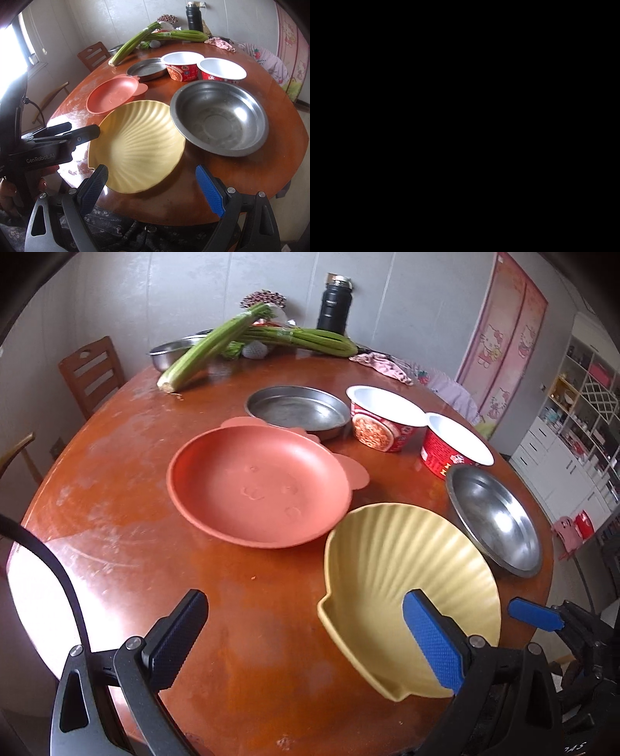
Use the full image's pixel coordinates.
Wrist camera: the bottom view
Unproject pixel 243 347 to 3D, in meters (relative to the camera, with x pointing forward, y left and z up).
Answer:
(0.460, 0.161, 0.439)

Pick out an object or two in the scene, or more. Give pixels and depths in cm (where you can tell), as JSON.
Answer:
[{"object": "wooden chair", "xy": [93, 373]}, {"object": "steel basin", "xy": [170, 351], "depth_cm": 34.4}, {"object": "black flask", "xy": [335, 304]}, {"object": "pink cloth", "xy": [384, 365], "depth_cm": 54.9}, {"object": "yellow shell-shaped plate", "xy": [403, 562], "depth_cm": 17.3}, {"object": "steel bowl", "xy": [496, 520], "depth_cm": 22.3}]

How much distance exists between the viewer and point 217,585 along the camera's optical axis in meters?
0.151

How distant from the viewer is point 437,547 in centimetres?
17.8

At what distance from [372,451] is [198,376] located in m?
0.390

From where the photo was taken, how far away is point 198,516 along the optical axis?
160 mm

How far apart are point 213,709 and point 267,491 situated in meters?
0.173

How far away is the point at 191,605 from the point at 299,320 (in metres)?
1.278

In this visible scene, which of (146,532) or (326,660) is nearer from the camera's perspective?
(326,660)

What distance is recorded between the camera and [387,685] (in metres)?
0.102

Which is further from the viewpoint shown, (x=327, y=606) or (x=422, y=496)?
(x=422, y=496)

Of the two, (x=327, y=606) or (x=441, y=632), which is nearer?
(x=441, y=632)

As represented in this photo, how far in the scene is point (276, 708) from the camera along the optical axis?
0.354ft

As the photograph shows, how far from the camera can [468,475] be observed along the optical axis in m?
0.218

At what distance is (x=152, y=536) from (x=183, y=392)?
1.017 ft

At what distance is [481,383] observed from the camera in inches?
50.38

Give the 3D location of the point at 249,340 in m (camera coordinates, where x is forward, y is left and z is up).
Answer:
(0.447, 0.144, 0.447)

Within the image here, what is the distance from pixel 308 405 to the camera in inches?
12.80
